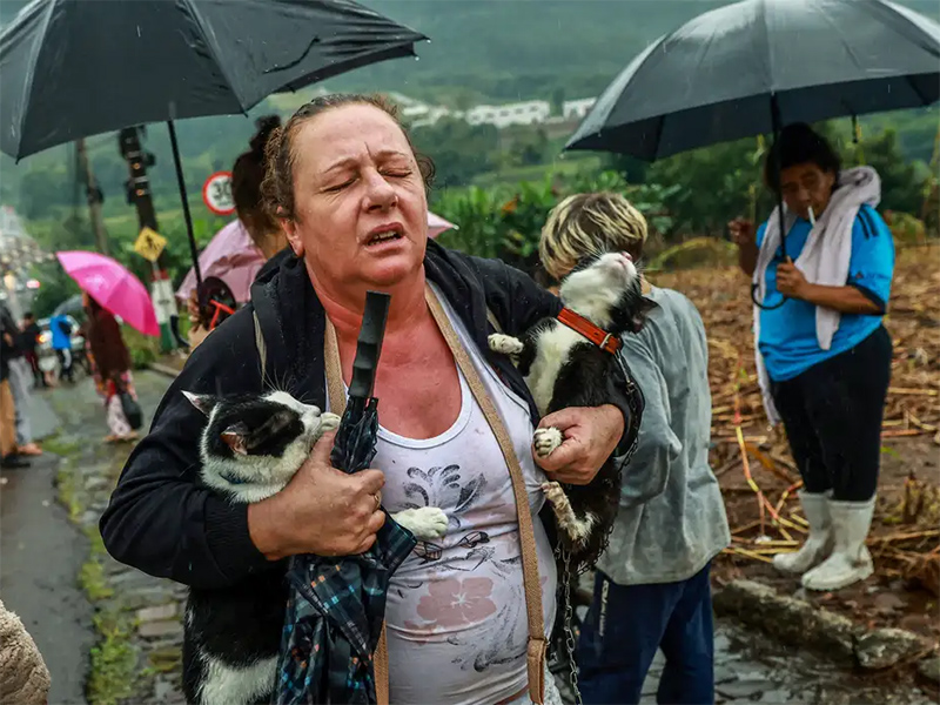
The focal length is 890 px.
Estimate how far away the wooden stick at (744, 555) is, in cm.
546.9
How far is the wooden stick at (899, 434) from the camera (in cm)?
681.6
